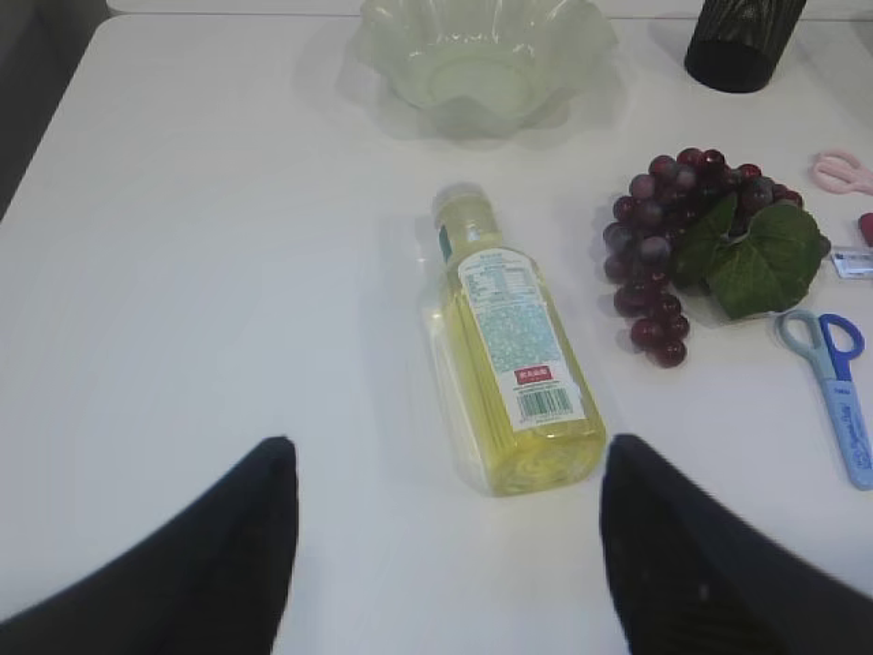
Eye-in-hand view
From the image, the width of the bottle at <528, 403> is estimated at 65 millimetres.
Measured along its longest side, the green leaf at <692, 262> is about 67 millimetres.
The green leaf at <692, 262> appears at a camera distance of 435 millimetres.
